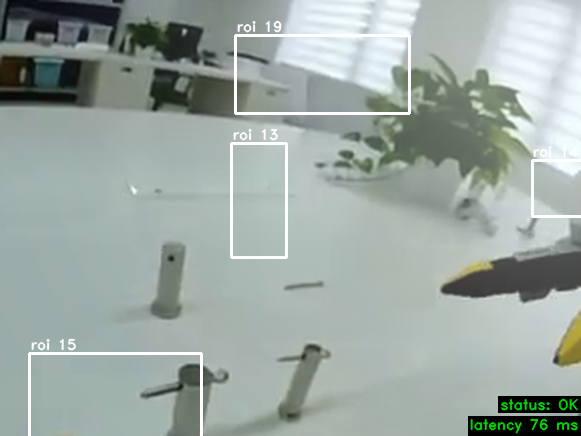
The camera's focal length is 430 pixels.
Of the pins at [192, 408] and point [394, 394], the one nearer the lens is the pins at [192, 408].
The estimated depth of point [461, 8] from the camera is two hundred sixty-three centimetres.
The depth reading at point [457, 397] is thirty-five centimetres.
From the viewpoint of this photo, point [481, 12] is two hundred fifty-one centimetres away.
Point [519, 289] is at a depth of thirty-one centimetres.
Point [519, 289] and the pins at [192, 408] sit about twenty-six centimetres from each other.
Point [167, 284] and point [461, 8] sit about three hundred eight centimetres from each other.
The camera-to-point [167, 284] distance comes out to thirty-four centimetres.
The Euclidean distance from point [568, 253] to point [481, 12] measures two hundred eighty-eight centimetres.
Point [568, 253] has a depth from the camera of twenty-nine centimetres.
